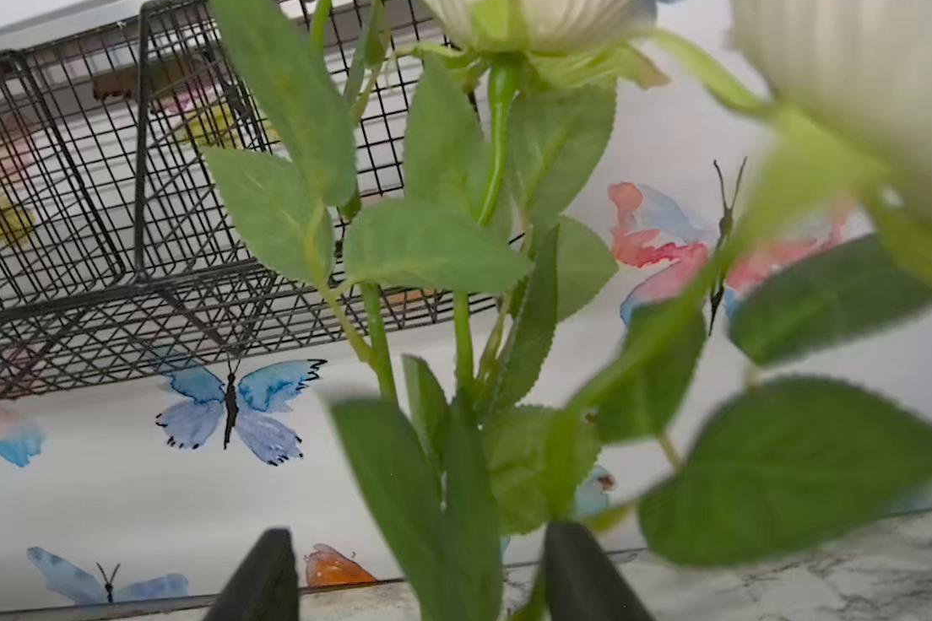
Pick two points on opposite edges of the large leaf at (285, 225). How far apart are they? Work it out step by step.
Actual span ~ 4.1 cm
Opposite edges: (243, 151), (320, 285)
Span in the image = sqrt((320 - 243)**2 + (285 - 151)**2) = 155 px
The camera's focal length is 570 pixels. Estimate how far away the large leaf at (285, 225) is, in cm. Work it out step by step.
Distance from the camera = focal length * actual span / span in the image = 570 * 4.1 / 155 = 15.1 cm
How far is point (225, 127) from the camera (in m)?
0.34
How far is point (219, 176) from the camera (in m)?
0.16
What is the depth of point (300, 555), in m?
0.45
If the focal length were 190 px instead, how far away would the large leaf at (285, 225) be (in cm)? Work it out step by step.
Distance from the camera = focal length * actual span / span in the image = 190 * 4.1 / 155 = 5.0 cm
